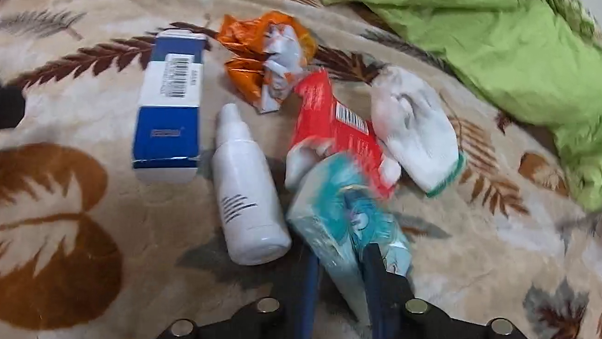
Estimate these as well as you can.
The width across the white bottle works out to 0.030 meters.
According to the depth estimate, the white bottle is 0.126 meters from the camera.
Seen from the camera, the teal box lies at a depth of 0.112 meters.
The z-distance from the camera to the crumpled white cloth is 0.199 meters.
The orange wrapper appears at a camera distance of 0.175 meters.
